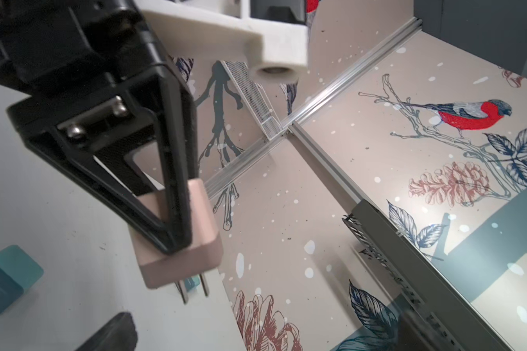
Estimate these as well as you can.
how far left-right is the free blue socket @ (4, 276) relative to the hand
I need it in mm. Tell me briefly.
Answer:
Estimate: 226 mm to the left.
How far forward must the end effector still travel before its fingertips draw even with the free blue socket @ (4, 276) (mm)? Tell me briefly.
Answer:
The free blue socket @ (4, 276): 108 mm.
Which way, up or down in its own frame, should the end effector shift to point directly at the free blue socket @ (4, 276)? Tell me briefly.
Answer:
Go down.
